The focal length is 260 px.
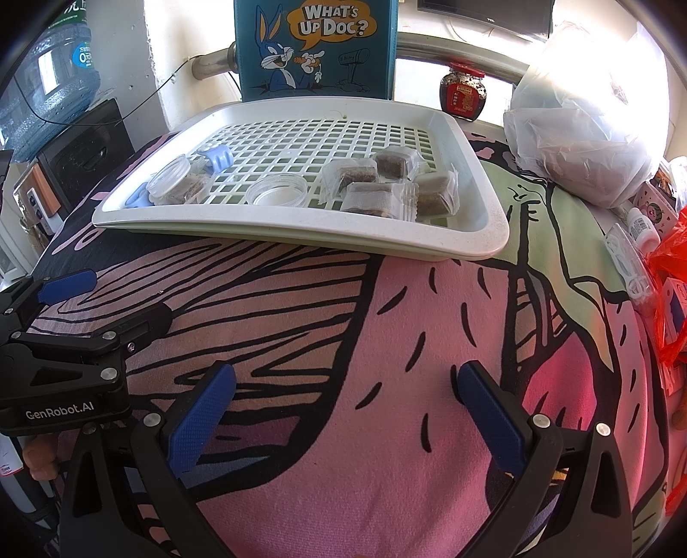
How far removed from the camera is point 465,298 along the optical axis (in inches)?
5.32

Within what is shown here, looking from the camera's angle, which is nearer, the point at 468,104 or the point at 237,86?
the point at 468,104

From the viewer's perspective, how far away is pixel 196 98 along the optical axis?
0.41 meters

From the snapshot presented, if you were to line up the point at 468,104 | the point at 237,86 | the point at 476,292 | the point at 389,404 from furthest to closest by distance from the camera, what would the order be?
the point at 237,86
the point at 468,104
the point at 476,292
the point at 389,404

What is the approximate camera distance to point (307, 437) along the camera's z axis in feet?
0.31

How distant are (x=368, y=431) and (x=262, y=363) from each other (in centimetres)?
5.7

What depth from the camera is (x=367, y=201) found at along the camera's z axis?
13.4 cm

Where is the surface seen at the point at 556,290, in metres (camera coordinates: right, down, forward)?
(0.142, 0.002, 0.136)

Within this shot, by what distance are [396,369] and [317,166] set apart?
0.17 metres

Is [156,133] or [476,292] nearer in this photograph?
[476,292]

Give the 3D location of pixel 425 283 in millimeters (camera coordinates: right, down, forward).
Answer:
(44, -2, 142)

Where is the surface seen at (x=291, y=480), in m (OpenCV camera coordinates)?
(-0.021, 0.076, 0.082)

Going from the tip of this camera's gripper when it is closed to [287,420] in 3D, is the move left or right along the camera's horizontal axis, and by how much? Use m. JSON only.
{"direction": "left", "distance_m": 0.025}

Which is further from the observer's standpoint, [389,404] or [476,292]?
[476,292]

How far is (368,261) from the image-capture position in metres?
0.15

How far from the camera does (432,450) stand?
0.09m

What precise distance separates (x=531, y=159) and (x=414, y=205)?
0.22 m

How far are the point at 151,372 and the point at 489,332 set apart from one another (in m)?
0.18

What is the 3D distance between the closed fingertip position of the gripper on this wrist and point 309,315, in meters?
0.03

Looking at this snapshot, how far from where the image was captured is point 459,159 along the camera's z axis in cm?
17.8

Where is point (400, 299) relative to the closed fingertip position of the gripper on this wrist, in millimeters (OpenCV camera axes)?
(28, -31, 7)

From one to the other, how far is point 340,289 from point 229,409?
8.2cm

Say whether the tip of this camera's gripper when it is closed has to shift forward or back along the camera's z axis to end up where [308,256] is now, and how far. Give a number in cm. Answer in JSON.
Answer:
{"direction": "forward", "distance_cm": 2.4}

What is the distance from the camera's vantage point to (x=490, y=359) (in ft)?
0.37

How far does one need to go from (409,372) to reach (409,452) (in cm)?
3.6

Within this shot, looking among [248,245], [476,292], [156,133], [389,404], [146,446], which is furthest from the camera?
[156,133]

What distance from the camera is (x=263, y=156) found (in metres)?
0.21
